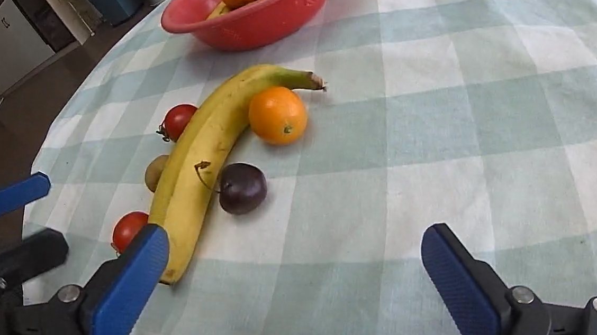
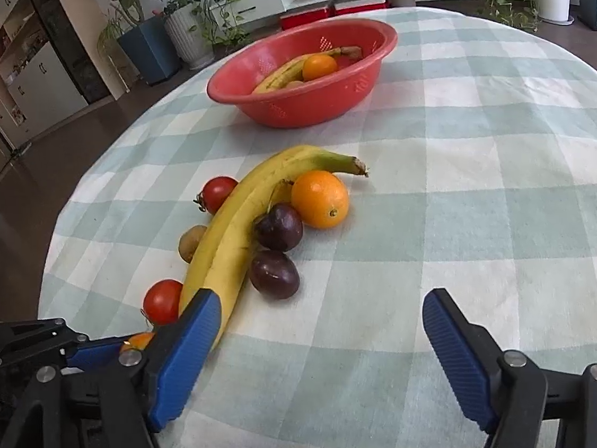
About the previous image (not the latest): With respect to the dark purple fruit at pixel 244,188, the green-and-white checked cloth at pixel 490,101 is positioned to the right in the frame.
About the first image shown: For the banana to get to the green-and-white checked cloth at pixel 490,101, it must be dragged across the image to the right.
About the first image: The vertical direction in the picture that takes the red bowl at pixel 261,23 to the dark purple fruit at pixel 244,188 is down.
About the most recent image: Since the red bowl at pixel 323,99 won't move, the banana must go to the right in the image to meet it.
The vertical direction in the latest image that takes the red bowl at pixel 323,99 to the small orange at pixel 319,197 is down.
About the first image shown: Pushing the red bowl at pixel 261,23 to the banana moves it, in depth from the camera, closer
